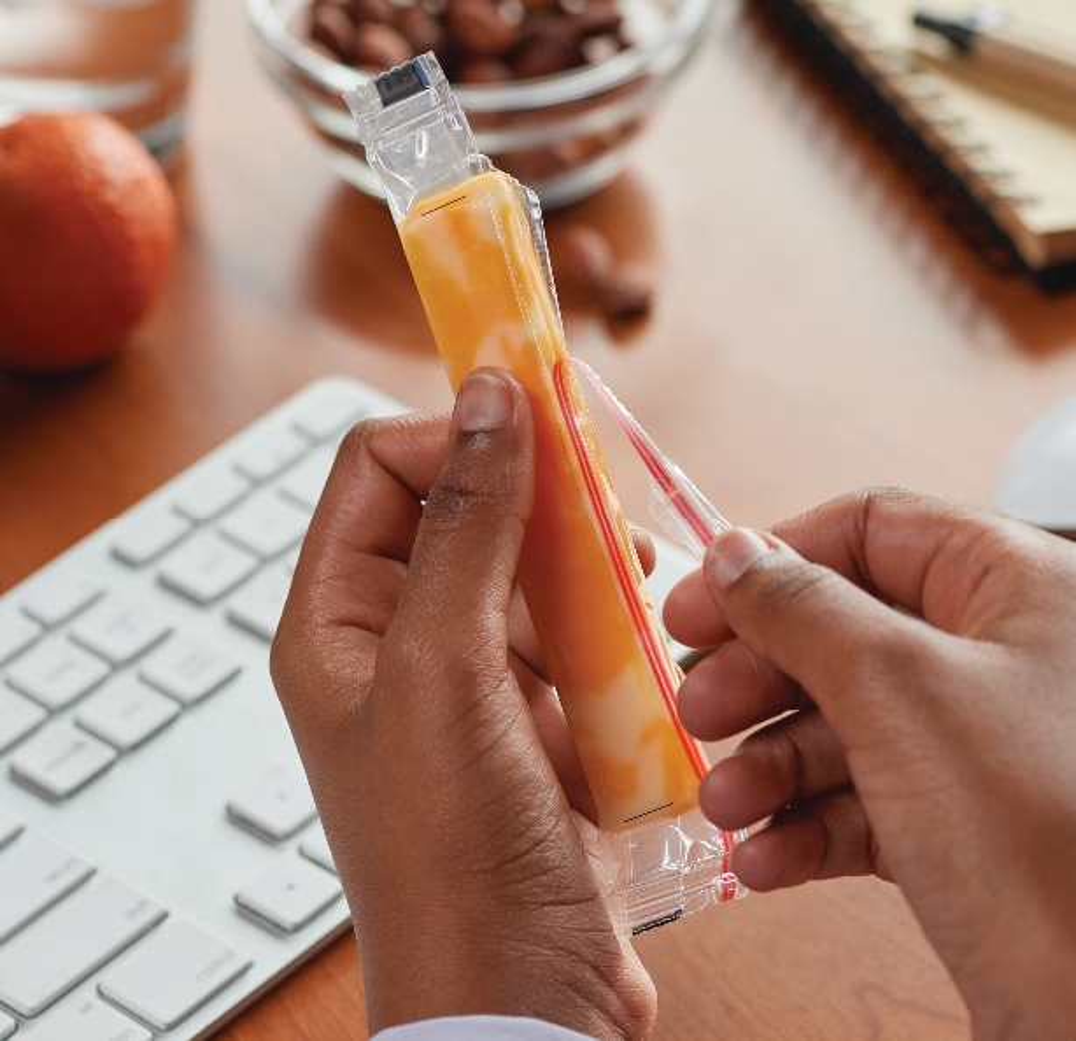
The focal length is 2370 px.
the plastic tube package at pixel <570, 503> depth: 414mm
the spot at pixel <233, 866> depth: 474mm
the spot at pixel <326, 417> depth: 589mm
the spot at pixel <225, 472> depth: 571mm
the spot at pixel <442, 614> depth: 412mm
